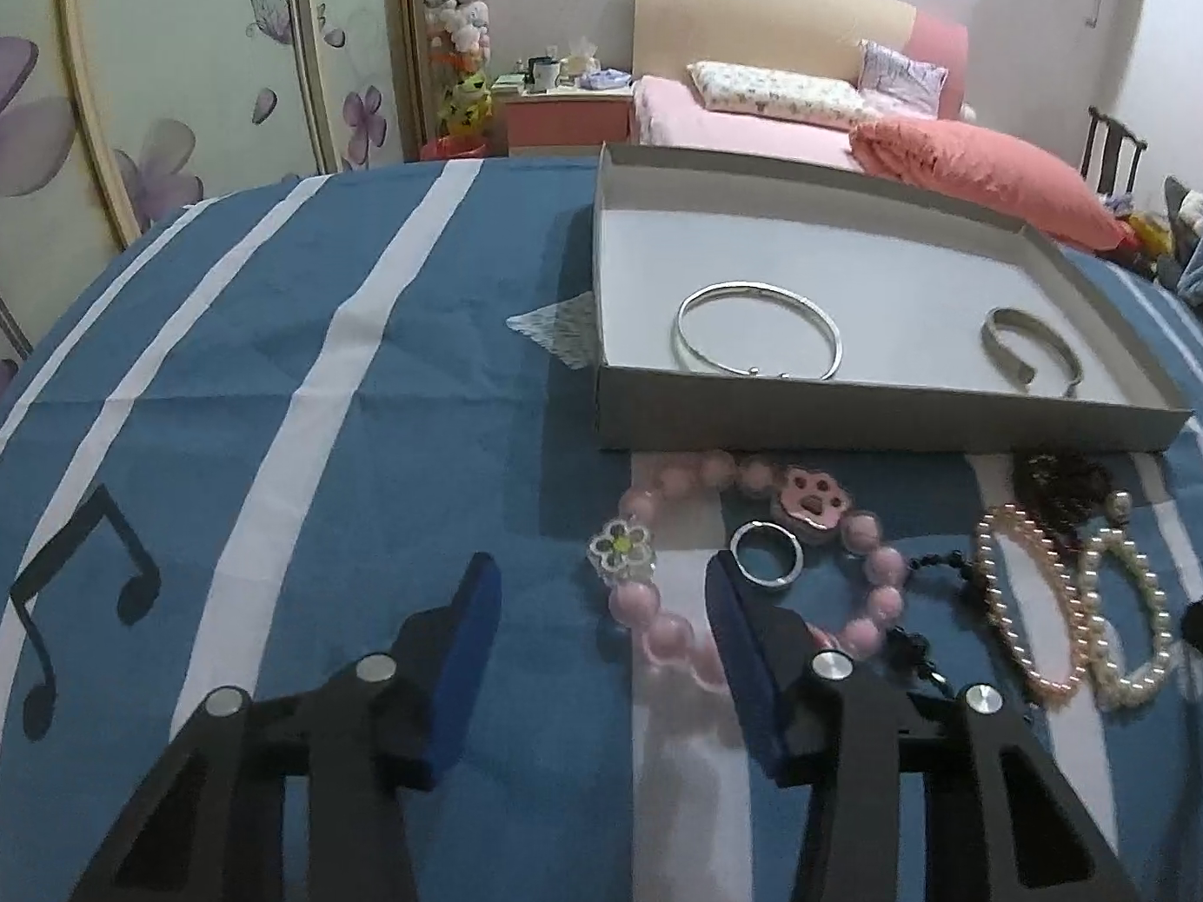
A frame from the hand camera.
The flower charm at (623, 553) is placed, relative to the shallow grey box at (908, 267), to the left in this shot.
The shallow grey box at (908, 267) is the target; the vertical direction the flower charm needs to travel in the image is up.
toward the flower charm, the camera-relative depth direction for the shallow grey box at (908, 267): closer
